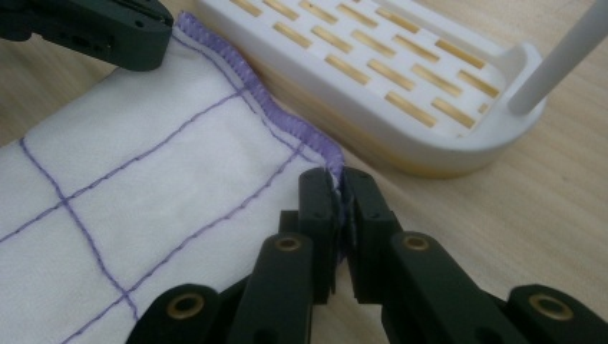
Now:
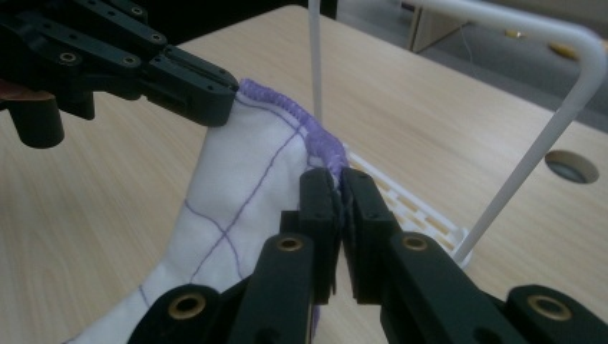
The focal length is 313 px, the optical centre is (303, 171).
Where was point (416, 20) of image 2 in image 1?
out of view
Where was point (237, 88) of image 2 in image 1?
moved
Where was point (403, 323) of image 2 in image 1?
on the gripper
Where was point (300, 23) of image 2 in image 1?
out of view
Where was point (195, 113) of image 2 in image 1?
moved
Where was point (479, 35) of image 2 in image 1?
out of view
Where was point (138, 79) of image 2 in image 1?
moved
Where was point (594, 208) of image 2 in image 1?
out of view
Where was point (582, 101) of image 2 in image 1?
out of view
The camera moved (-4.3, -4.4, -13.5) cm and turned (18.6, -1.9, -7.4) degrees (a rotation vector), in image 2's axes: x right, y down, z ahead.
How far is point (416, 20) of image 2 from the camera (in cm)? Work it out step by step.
In image 1: out of view, so can't triangulate
Depth by eye: about 160.0 cm
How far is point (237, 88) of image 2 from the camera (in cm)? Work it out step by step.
In image 1: it moved, so can't triangulate
Depth by eye: about 16.0 cm
